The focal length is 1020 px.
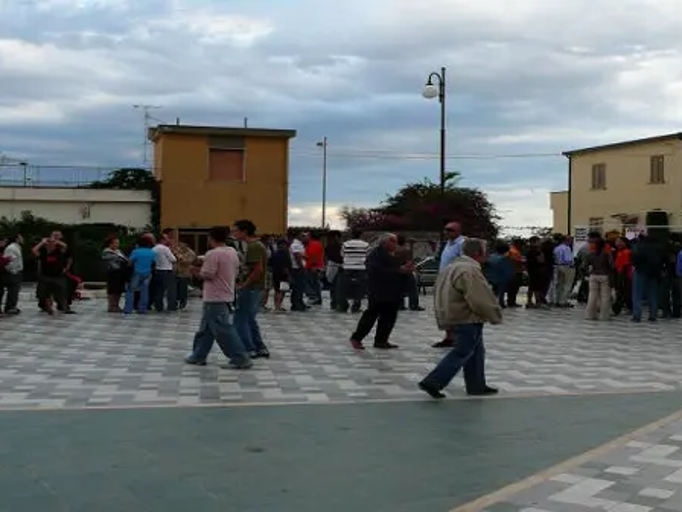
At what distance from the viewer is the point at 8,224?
37.5 meters

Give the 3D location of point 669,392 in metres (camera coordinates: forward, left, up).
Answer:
(9.33, -3.06, -1.27)

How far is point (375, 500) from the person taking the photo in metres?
5.44

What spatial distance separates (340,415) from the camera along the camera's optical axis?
806 centimetres

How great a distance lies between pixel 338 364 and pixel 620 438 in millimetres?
4868

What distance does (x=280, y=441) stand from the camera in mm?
7014

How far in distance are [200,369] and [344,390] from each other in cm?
218

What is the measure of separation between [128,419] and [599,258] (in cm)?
1225

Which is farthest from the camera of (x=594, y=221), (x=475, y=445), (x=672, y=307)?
(x=594, y=221)

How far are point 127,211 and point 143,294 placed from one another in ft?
77.5

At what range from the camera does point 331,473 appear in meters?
6.05

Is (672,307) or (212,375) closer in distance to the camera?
(212,375)

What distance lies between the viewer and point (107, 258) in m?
19.4

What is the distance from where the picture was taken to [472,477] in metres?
5.93

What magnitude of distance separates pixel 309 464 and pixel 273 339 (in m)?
8.26

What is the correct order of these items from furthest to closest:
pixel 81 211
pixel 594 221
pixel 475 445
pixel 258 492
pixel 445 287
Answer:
pixel 594 221 → pixel 81 211 → pixel 445 287 → pixel 475 445 → pixel 258 492

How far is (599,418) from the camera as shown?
311 inches

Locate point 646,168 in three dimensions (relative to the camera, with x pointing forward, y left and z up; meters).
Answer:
(47.14, -14.37, 4.13)

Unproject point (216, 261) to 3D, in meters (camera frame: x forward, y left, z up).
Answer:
(10.84, 1.29, -0.06)

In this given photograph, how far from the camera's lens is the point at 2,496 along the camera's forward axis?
5576 millimetres

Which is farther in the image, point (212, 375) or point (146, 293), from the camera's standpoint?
point (146, 293)

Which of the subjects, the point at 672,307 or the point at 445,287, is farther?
the point at 672,307

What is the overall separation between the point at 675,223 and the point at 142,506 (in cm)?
4343
